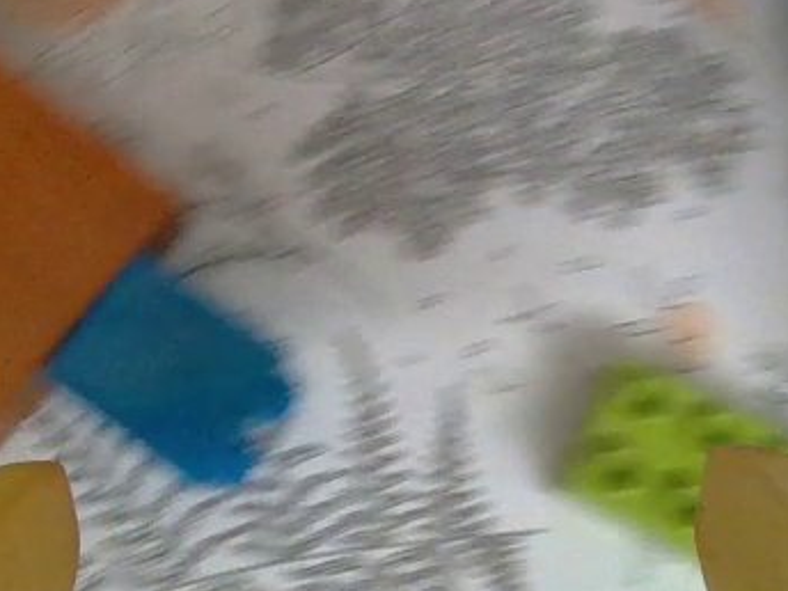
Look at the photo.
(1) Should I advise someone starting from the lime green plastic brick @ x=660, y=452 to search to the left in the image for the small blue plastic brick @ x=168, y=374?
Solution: Yes.
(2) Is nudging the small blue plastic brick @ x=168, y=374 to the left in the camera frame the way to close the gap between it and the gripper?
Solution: No.
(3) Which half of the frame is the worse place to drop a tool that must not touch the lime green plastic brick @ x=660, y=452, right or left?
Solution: Right.
